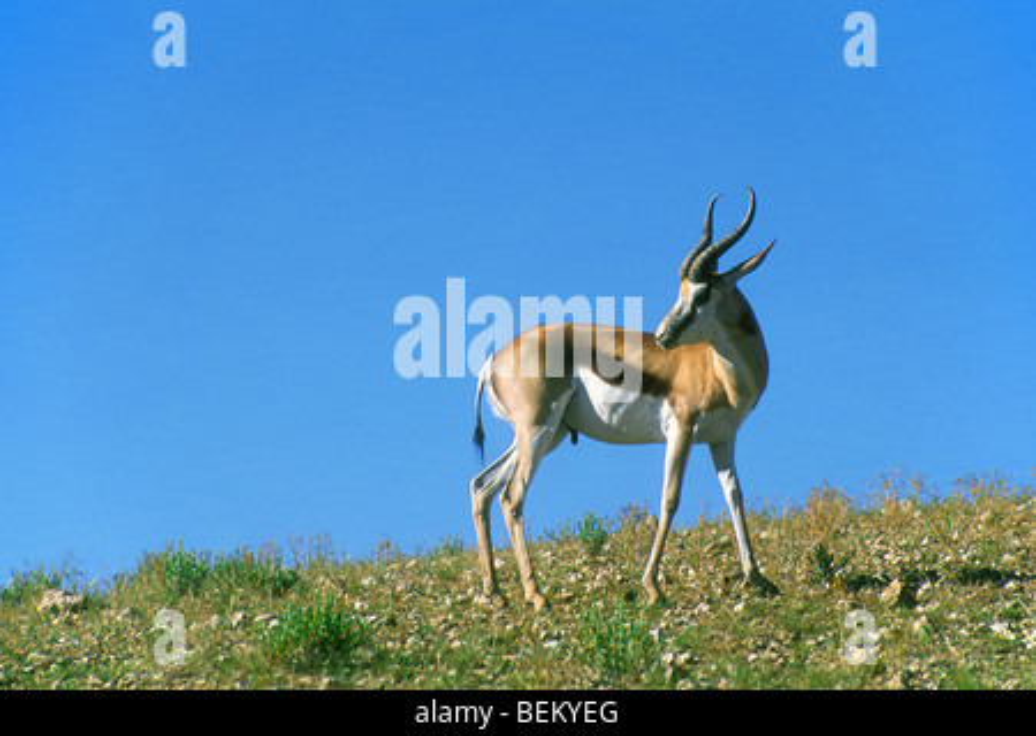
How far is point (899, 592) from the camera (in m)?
11.855
